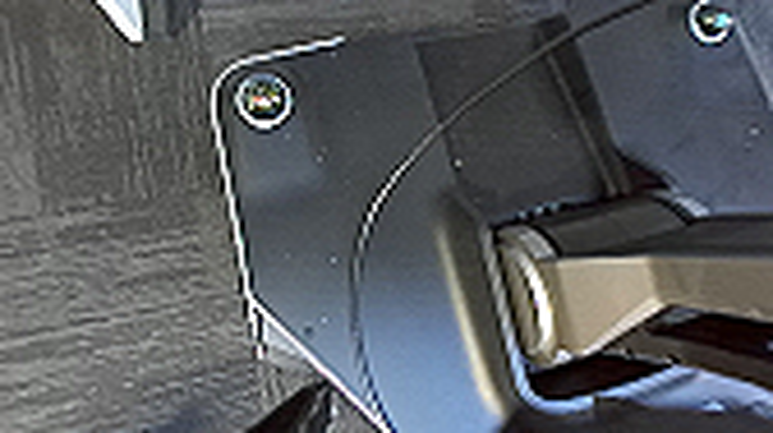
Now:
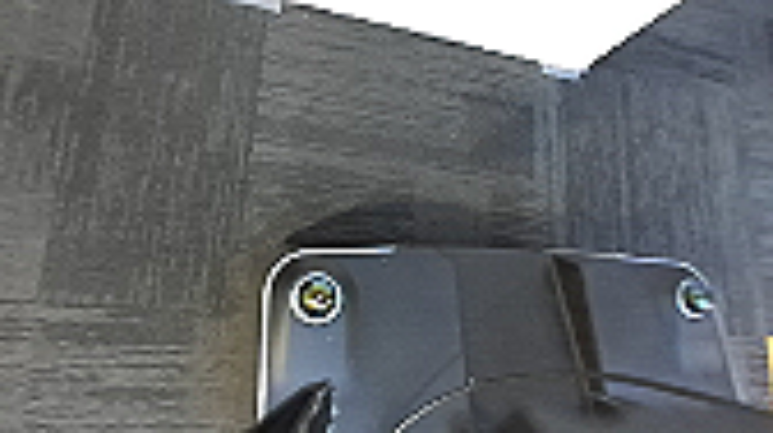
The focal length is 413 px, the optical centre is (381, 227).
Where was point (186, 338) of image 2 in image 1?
[191, 219]
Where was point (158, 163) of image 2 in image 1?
[112, 56]
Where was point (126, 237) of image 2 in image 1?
[104, 136]
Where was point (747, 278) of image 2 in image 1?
out of view
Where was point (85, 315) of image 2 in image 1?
[91, 216]
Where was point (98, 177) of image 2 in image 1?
[59, 84]
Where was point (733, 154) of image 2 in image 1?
out of view
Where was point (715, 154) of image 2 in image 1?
out of view
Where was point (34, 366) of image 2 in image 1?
[61, 270]
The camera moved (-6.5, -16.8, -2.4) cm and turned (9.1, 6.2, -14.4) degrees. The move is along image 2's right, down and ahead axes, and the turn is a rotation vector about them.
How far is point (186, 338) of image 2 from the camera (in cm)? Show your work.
Match in image 1: (191, 219)
Lens distortion: small
With the camera's turn undone = (191, 219) rotated by (-9.1, -6.2, 14.4) degrees = (134, 230)
Disparity in y = 230 - 338 = -108 px
Pixels from centre = 230 - 227 = 3 px
Depth = (focal length × move down - pixels from centre × move ahead) / disparity = (413 × (-16.8) - 3 × (-2.4)) / (-108) = (-6938.4 - (-7.2)) / (-108) = -6931.2 / (-108) = 64.2 cm
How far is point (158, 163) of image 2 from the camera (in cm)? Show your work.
Match in image 1: (112, 56)
Lens distortion: small
With the camera's turn undone = (112, 56) rotated by (-9.1, -6.2, 14.4) degrees = (109, 53)
Disparity in y = 53 - 163 = -110 px
Pixels from centre = 53 - 227 = -174 px
Depth = (focal length × move down - pixels from centre × move ahead) / disparity = (413 × (-16.8) - (-174) × (-2.4)) / (-110) = (-6938.4 - 417.6) / (-110) = -7356 / (-110) = 66.9 cm
